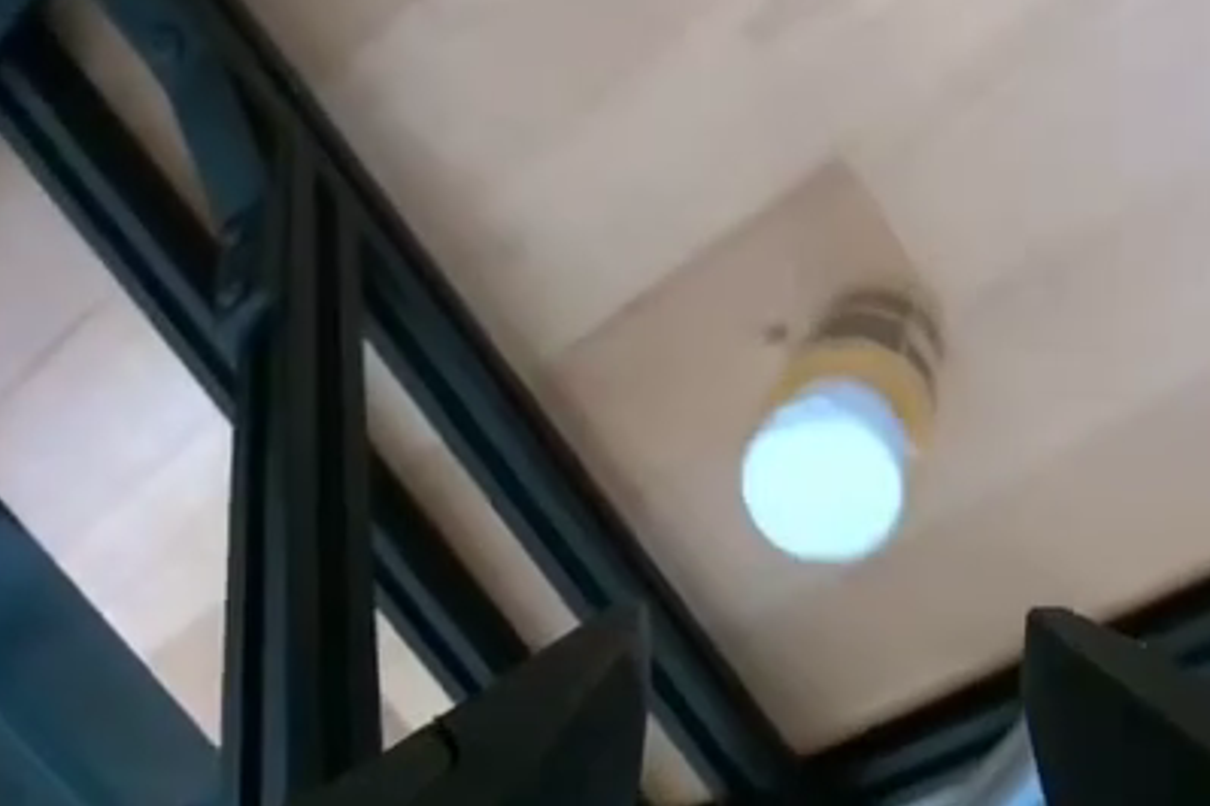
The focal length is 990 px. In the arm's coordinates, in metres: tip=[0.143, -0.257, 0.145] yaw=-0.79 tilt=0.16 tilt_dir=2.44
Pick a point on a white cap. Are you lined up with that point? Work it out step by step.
White cap: at (826, 462)
Where the gripper would land: (862, 469)
Offset right in the image: about -0.006 m
Offset up in the image: about 0.001 m
Image right, in the arm's axes = (cos(yaw), sin(yaw)) = (cos(-0.79), sin(-0.79)) = (0.704, -0.710)
Image up, in the arm's axes = (-sin(yaw), cos(yaw)) = (0.710, 0.704)
Move = offset right * image right + offset up * image up = -0.006 * (0.704, -0.710) + 0.001 * (0.710, 0.704) = (-0.004, 0.005) m
Target = tip + move = (0.143, -0.257) + (-0.004, 0.005) = (0.139, -0.252) m
Distance to move = sqrt((-0.004)^2 + 0.005^2) = 0.006 m
Lined up (within 0.02 m)? 0.006 < 0.02, so yes
